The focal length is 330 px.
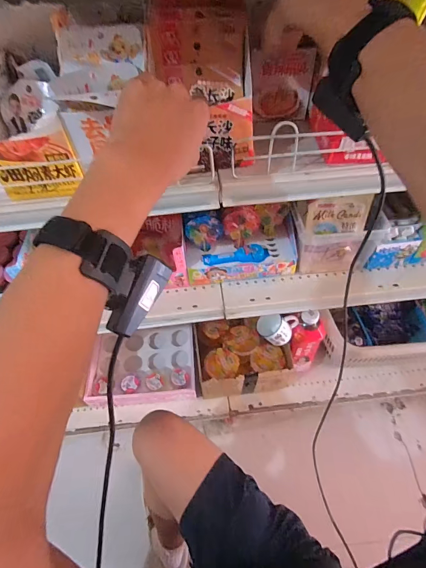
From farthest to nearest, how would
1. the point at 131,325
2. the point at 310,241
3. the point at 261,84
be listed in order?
the point at 310,241 → the point at 261,84 → the point at 131,325

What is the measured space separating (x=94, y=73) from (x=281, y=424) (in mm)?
1005

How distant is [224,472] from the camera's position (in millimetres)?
609

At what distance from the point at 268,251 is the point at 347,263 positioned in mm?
158

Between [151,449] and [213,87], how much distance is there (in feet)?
2.015

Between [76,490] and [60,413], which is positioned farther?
[76,490]

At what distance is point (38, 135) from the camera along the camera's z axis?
13.63 inches

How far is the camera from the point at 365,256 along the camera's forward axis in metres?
0.645

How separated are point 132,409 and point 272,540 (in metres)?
0.528

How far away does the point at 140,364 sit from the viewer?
102.3cm

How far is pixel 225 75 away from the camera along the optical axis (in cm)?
44.0

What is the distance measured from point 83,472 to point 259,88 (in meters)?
1.105

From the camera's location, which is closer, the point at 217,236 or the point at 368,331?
the point at 217,236

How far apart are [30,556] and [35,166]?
1.165ft

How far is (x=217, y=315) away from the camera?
2.120 feet

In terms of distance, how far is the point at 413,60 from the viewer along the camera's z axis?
9.17 inches

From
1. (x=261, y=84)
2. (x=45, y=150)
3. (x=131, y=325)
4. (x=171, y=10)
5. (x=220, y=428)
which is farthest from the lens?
(x=220, y=428)

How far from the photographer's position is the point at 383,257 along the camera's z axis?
25.26 inches

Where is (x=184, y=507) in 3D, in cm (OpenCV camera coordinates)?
(-5.2, 40.2, 59.5)

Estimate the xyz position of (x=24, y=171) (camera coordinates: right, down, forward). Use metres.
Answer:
(-0.214, -0.128, 0.376)

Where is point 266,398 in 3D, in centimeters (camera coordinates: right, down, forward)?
(15.1, 32.4, 93.5)

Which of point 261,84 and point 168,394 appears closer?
point 261,84

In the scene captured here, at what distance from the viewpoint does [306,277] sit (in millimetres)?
666
